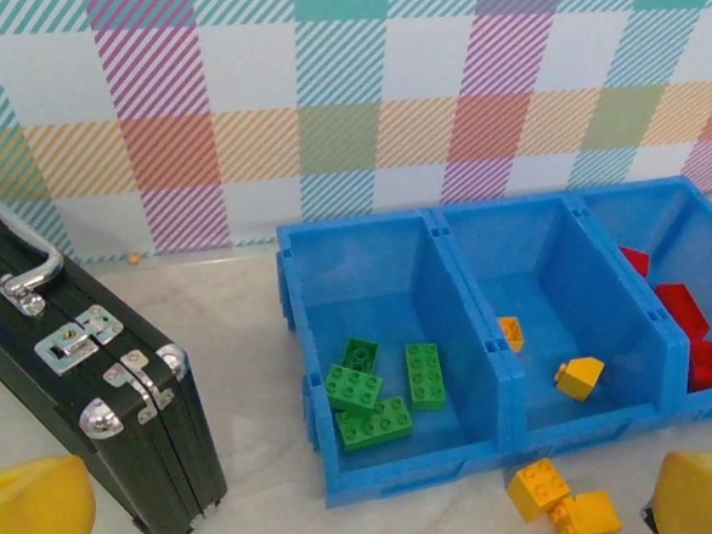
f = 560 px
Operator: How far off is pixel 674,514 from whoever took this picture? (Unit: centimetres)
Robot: 8.8 centimetres
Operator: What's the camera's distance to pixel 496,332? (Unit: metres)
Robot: 0.458 metres
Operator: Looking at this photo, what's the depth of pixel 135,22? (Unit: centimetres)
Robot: 48.7 centimetres
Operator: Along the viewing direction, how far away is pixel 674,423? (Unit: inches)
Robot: 19.6 inches
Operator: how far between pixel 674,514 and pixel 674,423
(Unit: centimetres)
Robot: 48.4 centimetres
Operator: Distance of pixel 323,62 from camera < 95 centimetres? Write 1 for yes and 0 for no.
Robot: 1
